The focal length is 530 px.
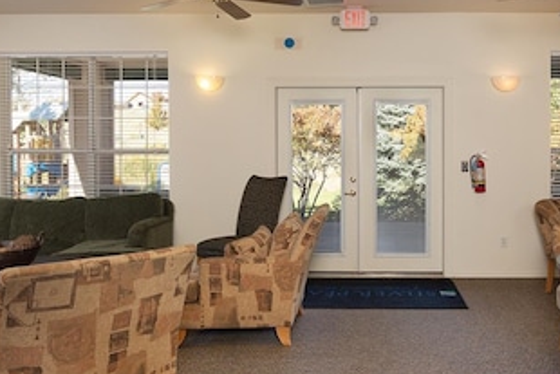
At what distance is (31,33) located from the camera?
20.2 feet

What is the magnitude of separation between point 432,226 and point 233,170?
2231 mm

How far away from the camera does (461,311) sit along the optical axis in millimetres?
4380

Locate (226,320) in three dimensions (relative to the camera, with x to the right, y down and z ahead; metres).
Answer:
(-0.33, 0.90, 3.76)

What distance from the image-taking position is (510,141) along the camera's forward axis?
17.3ft

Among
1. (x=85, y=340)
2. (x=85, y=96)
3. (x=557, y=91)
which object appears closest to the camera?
(x=85, y=340)

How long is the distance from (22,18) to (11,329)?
4.84 metres

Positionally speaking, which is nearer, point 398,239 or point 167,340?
point 167,340

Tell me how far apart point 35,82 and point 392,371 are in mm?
5003

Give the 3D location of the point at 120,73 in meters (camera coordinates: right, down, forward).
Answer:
(-1.69, -1.26, 6.09)

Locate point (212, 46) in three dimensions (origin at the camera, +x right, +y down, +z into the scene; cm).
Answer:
(-69, -152, 579)

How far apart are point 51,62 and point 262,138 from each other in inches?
96.9

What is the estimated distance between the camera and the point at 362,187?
5.65m

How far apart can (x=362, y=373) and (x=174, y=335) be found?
49.2 inches

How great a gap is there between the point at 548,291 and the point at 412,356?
2111 millimetres

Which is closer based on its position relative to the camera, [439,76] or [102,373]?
[102,373]

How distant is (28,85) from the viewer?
6.27 metres

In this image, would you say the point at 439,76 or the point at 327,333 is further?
the point at 439,76

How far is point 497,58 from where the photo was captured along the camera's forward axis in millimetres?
5231

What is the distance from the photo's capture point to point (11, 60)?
6.26 meters

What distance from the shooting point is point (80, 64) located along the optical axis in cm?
614

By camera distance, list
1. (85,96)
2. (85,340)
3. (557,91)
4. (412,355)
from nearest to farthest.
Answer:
(85,340) < (412,355) < (557,91) < (85,96)

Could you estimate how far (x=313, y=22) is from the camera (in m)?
5.54
